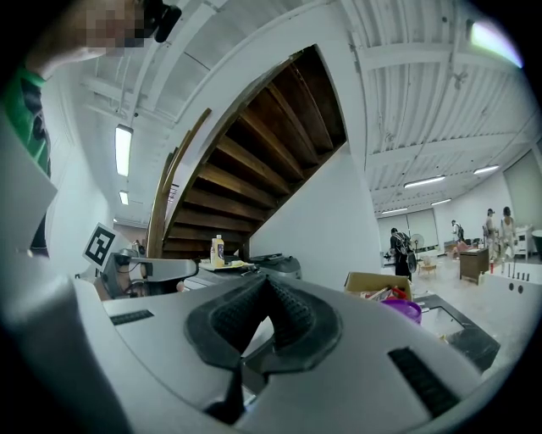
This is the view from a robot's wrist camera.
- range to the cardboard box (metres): 0.84
